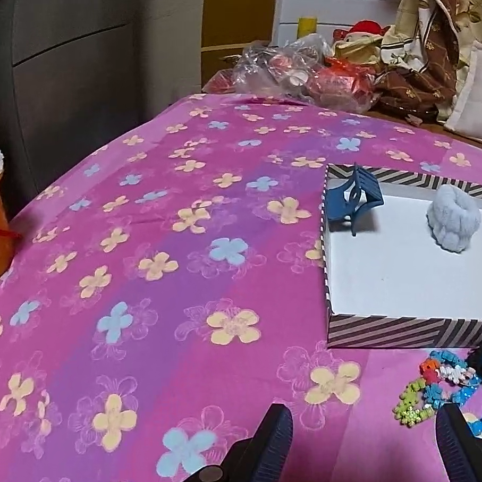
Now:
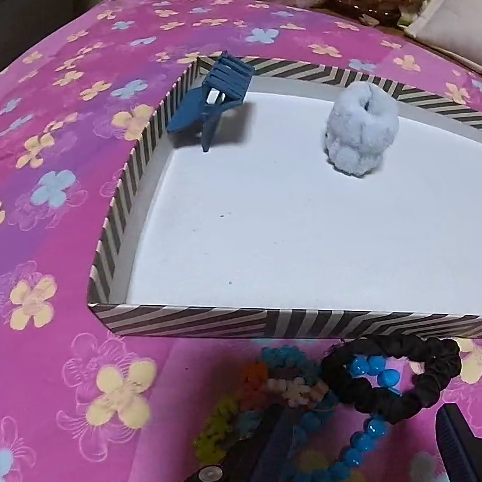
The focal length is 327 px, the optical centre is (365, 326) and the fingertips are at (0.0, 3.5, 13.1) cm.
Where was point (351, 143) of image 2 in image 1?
[453, 230]
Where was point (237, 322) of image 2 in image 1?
[423, 330]
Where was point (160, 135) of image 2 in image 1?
[326, 222]
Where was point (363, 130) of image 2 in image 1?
[461, 221]
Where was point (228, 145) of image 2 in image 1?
[367, 231]
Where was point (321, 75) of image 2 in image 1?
[415, 180]
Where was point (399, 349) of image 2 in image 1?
out of view
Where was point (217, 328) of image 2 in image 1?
[407, 336]
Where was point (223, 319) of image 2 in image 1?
[417, 328]
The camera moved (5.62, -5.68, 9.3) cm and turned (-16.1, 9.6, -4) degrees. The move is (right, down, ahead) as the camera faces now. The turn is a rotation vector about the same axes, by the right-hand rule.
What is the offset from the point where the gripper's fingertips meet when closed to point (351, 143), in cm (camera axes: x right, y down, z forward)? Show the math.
In image 1: (453, 230)
Lens distortion: too large to triangulate
Depth ≈ 18.4 cm
Right of the camera ≈ -0.9 cm
Down from the camera ≈ -11.6 cm
Offset = (right, down, depth) - fingertips = (-0.9, -11.6, 18.4) - (0.0, 3.5, 13.1) = (-0.9, -15.1, 5.3) cm
Is that point where the fingertips would close? no
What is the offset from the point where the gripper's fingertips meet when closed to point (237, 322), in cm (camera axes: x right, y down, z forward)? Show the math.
In image 1: (423, 330)
Lens distortion: small
Corrected for the turn = (423, 330) rotated by (16.1, -9.6, 4) degrees = (371, 239)
Disparity in x = 371 - 237 = 134 px
Pixels from centre = 371 - 365 = 6 px
Depth = (focal length * move right - pixels from centre * move ahead) / disparity = (327 * 5.62 - 6 * 9.3) / 134 = (1837.74 - 55.8) / 134 = 1781.94 / 134 = 13.3 cm
Right of the camera ≈ -5.5 cm
Down from the camera ≈ -0.2 cm
Offset = (right, down, depth) - fingertips = (-5.5, -0.2, 13.3) - (0.0, 3.5, 13.1) = (-5.5, -3.7, 0.2) cm
Is that point where the fingertips would close? no
